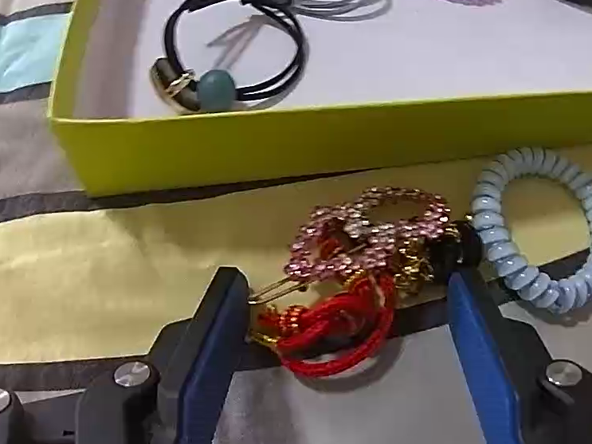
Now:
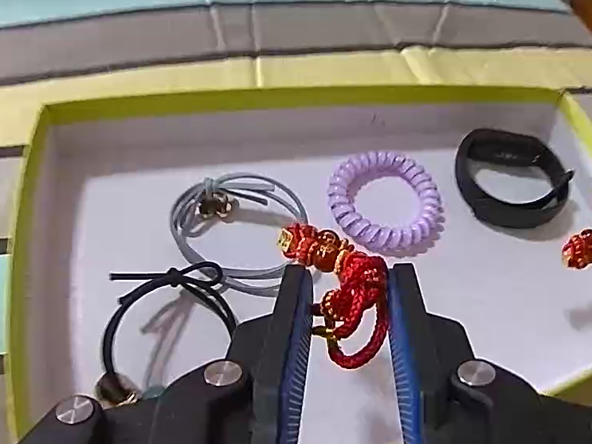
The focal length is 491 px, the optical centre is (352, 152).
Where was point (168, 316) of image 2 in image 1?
[236, 34]
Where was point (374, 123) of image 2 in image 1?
out of view
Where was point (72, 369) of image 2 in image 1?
[130, 81]
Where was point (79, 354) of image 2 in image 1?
[140, 69]
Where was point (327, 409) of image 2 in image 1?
hidden
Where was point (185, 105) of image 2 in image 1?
out of view
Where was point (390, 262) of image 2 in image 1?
[458, 8]
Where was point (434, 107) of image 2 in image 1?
out of view
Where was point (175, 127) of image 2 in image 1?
out of view
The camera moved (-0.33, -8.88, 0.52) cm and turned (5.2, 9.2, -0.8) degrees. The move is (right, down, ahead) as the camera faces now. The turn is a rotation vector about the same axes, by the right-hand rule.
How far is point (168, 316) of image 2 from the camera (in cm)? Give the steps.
Same point in image 1: (236, 34)
Lens distortion: too large to triangulate
Depth ≈ 16.4 cm
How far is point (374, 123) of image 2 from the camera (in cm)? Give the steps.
Same point in image 1: out of view, so can't triangulate
Depth ≈ 24.3 cm
